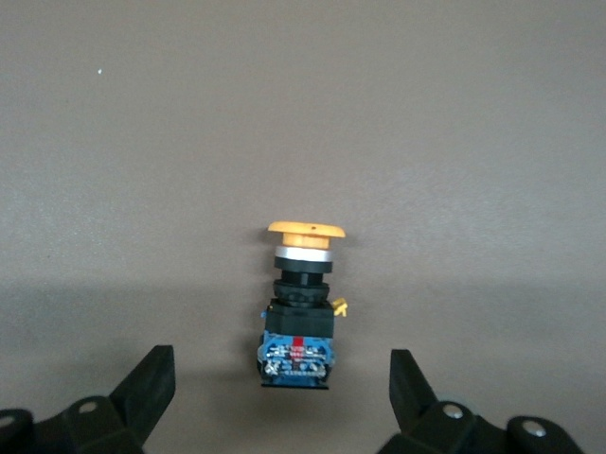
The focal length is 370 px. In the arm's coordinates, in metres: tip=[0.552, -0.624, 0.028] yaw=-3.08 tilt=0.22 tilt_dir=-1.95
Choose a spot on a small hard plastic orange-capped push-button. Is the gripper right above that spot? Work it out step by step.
Small hard plastic orange-capped push-button: at (300, 307)
Where the gripper would land: (282, 369)
Gap right in the picture: about 0.008 m
Gap up in the picture: about 0.027 m
Picture right, in the arm's axes = (cos(yaw), sin(yaw)) = (cos(-3.08), sin(-3.08)) = (-0.998, -0.062)
Picture up, in the arm's axes = (-sin(yaw), cos(yaw)) = (0.062, -0.998)
Move = gap right * picture right + gap up * picture up = 0.008 * (-0.998, -0.062) + 0.027 * (0.062, -0.998) = (-0.006, -0.027) m
Target = tip + move = (0.552, -0.624) + (-0.006, -0.027) = (0.546, -0.651) m
Length of the move = sqrt((-0.006)^2 + (-0.027)^2) = 0.028 m
Lined up (within 0.02 m)? 0.028 >= 0.02, so no
